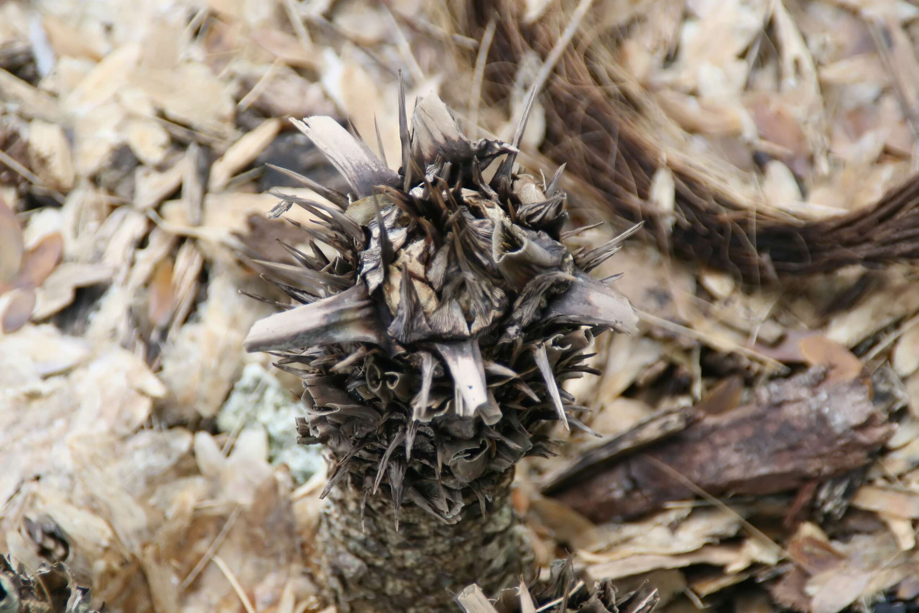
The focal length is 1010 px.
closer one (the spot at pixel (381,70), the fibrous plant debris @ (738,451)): the fibrous plant debris @ (738,451)
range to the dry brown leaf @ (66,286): 35.0 centimeters
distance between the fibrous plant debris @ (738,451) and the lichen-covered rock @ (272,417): 15.2 centimeters
